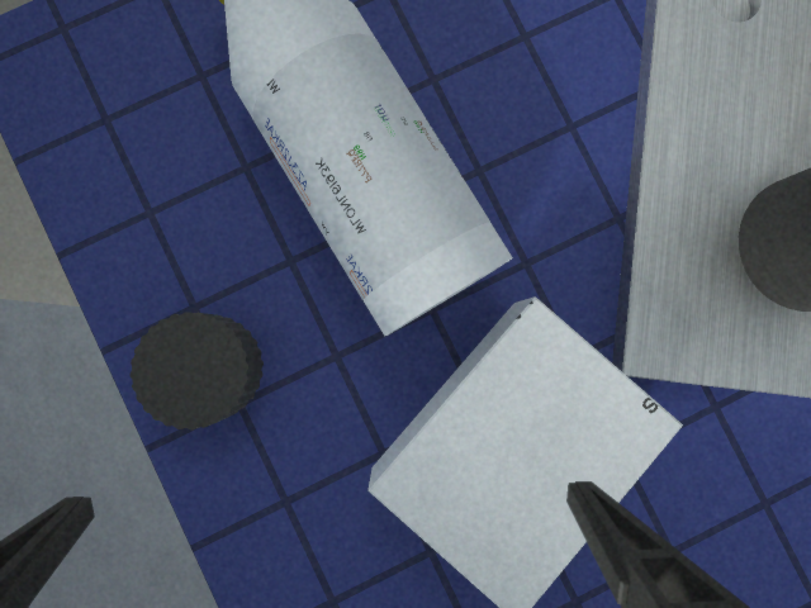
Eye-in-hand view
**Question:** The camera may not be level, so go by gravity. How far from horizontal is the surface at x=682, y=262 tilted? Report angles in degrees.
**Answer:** 0

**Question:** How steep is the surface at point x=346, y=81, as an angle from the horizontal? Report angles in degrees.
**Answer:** 12

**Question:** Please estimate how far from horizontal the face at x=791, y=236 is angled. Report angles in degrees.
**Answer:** 90

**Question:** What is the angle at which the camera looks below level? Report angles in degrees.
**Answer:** 86

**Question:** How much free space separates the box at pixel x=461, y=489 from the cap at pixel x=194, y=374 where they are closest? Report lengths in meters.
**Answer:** 0.056

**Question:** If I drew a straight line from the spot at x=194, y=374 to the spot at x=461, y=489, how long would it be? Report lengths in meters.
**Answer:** 0.104

